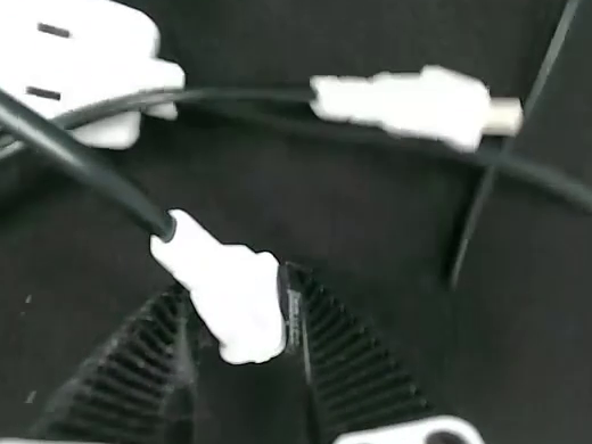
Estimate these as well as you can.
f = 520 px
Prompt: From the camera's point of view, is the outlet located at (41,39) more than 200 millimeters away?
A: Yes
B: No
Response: B

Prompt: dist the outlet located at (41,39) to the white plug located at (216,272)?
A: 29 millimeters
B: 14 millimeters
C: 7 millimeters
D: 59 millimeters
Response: D

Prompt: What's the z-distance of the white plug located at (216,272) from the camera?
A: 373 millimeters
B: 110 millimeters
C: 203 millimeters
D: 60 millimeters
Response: B

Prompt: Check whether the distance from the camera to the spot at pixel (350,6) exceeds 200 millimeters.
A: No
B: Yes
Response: A

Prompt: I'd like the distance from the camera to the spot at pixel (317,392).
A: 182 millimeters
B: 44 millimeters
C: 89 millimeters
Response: C

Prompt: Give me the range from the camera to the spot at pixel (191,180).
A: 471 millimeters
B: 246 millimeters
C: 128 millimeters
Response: C

